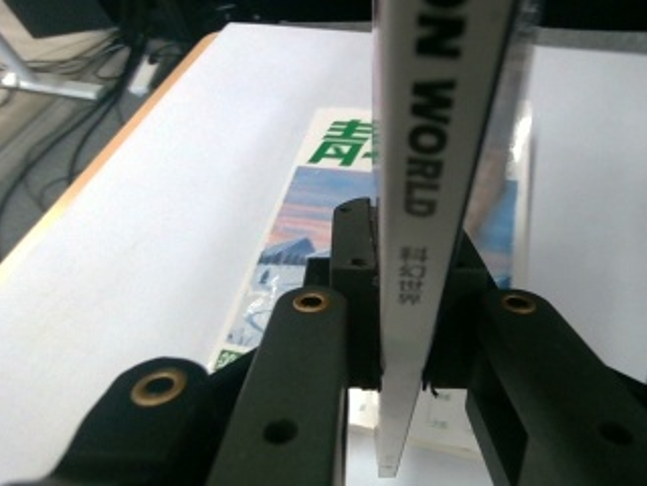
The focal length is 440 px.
> What distance is the point at (324, 41) from the camera at? (Unit: centimetres) Return JSON.
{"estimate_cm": 49.5}
> camera to the point at (106, 369) distance pls
(Unit: centimetres) Return JSON.
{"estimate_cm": 31.7}
> How far into the scene is the point at (9, 237), counting from the camera? (Unit: centimetres) Return JSON.
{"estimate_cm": 139.4}
> Please tell me the depth of the point at (338, 233) as seen from the camera. (Unit: centimetres) Return JSON.
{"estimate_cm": 9.9}
> Which is at a greater distance from the camera, the point at (383, 367) or the point at (371, 65)? Return JSON.
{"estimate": "point at (371, 65)"}
> the depth at the point at (207, 136)? (Unit: centimetres) Return JSON.
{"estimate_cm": 43.9}
> What's the straight distance from the point at (338, 233) over to the point at (9, 237)? (Unit: centimetres) Return JSON.
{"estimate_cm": 160.2}
